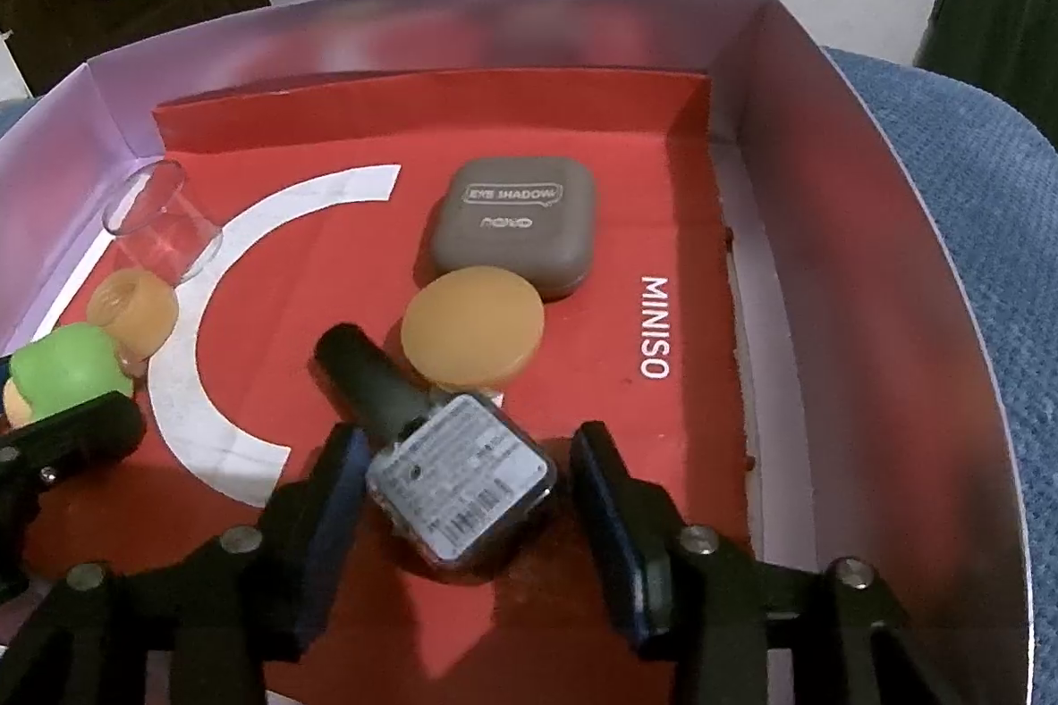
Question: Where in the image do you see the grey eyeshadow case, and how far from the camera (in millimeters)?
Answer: x=515, y=228, 157 mm

